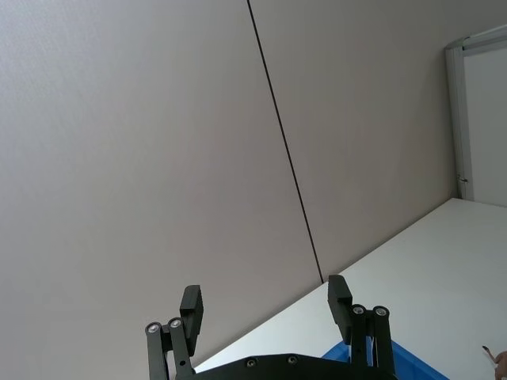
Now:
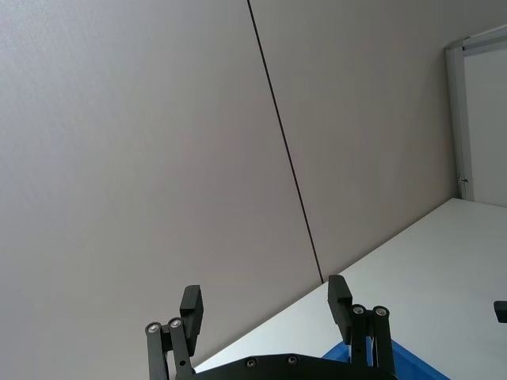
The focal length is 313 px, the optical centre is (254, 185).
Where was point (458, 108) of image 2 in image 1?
[458, 108]
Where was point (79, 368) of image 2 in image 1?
[79, 368]
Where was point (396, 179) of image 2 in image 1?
[396, 179]
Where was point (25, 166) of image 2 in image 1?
[25, 166]
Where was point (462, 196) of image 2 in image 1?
[462, 196]
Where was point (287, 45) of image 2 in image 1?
[286, 45]
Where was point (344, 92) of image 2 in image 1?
[344, 92]
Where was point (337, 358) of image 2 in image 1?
[337, 358]
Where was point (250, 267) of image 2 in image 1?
[250, 268]
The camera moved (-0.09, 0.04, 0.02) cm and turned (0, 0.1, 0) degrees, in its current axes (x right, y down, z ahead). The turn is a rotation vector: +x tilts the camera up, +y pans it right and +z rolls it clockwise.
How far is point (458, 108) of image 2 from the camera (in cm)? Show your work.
Match in image 1: (458, 108)
Lens distortion: small
Without the rotation = (458, 108) rotated by (0, -0.1, 0) degrees = (457, 108)
Shift in x = 457 − 458 = -1 px, too small to triangulate
Estimated depth ≈ 70.0 cm
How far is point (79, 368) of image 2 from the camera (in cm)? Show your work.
Match in image 1: (79, 368)
Lens distortion: small
Without the rotation = (79, 368) rotated by (0, -0.1, 0) degrees = (78, 368)
Shift in x = 78 − 79 = -1 px, too small to triangulate
Estimated depth ≈ 41.7 cm
